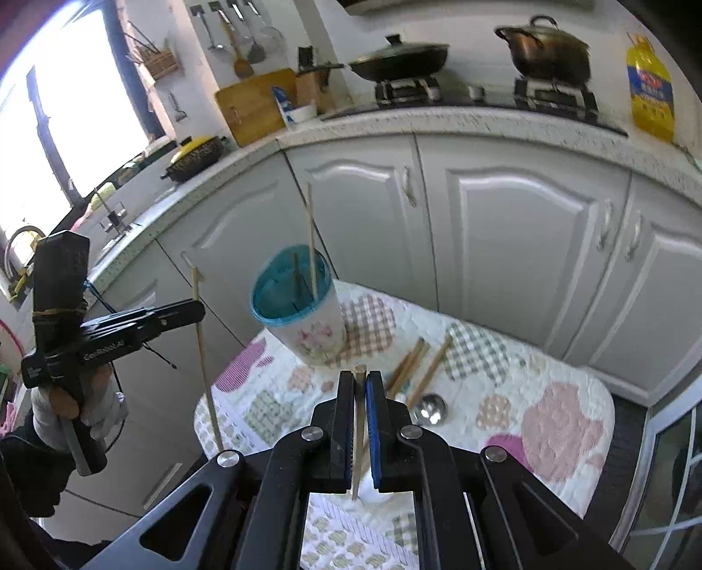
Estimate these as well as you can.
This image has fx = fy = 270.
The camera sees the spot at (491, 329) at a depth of 78.2 cm.
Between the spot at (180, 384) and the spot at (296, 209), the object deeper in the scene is the spot at (296, 209).
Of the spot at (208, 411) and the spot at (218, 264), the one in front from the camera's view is the spot at (208, 411).
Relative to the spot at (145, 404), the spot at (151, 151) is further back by 18.2 cm.
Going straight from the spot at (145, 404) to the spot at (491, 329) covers 110.1 cm.
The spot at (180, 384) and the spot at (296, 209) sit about 69.1 cm from each other.
